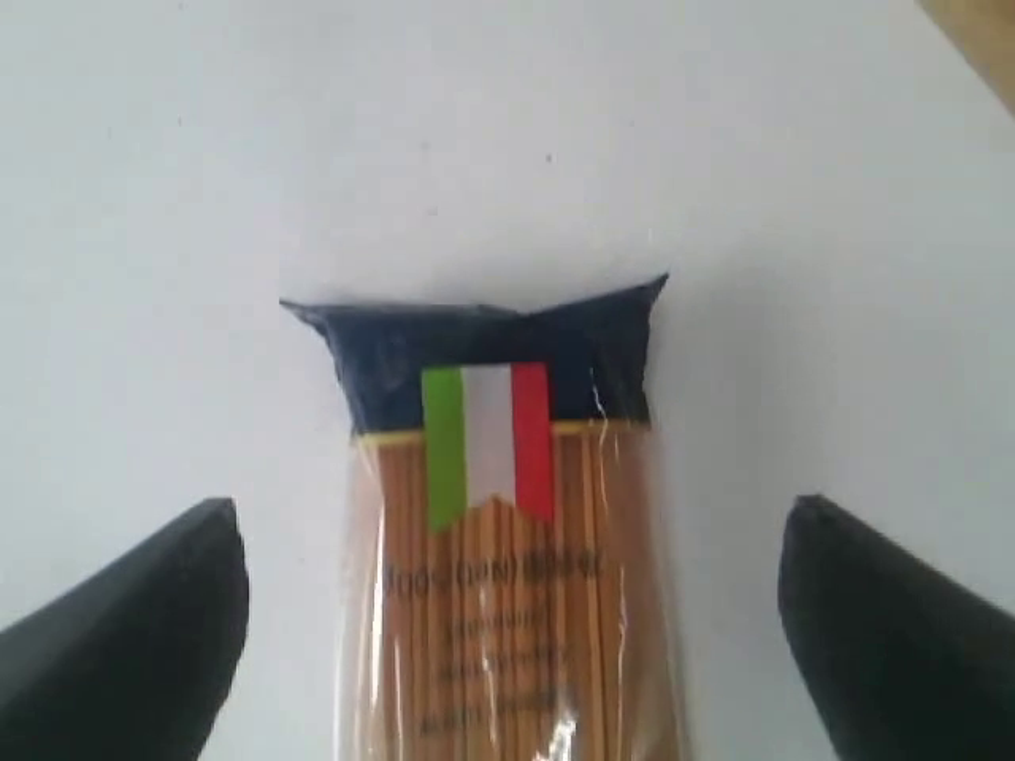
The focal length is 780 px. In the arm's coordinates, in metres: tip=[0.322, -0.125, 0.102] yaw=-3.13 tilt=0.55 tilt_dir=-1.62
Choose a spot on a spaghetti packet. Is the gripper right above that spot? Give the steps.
Spaghetti packet: pixel (501, 638)
Spot straight below the gripper: (503, 532)
Offset right in the image ≈ 0.000 m
Offset up in the image ≈ -0.023 m
Image right, in the arm's axes = (cos(yaw), sin(yaw)) = (cos(-3.13), sin(-3.13)) = (-1.000, -0.012)
Image up, in the arm's axes = (-sin(yaw), cos(yaw)) = (0.012, -1.000)
Move = offset right × image right + offset up × image up = 0.000 × (-1.000, -0.012) + (-0.023) × (0.012, -1.000) = (0.000, 0.023) m
Target = tip + move = (0.322, -0.125) + (0.000, 0.023) = (0.322, -0.102) m
Distance to move = √(0.000² + 0.023²) = 0.023 m
Lined up (within 0.02 m)? 0.023 ≥ 0.02, so no
